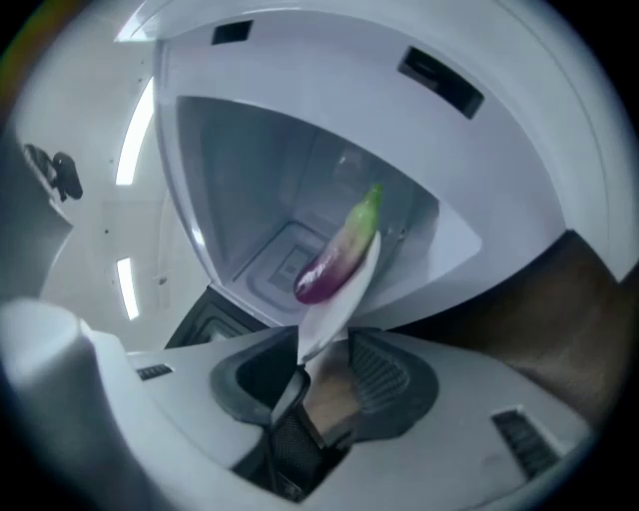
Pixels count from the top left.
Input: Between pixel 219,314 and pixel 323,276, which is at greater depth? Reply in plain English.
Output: Looks like pixel 219,314.
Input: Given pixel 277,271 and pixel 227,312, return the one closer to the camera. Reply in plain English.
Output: Pixel 227,312 is the nearer one.
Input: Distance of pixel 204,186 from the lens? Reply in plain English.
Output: I'd say 104mm.
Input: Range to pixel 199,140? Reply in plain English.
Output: It's 72mm away.
